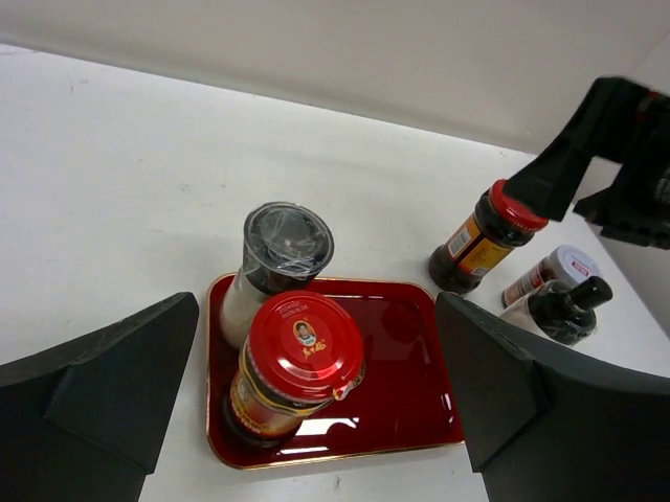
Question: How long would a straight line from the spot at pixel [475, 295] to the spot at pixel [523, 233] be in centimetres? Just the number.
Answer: 13

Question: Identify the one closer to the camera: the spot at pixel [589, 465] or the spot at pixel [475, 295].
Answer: spot at pixel [589, 465]

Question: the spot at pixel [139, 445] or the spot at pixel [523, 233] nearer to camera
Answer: spot at pixel [139, 445]

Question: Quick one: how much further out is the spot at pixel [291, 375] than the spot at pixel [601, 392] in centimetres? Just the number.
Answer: 15

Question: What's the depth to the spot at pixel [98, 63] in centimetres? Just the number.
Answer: 55

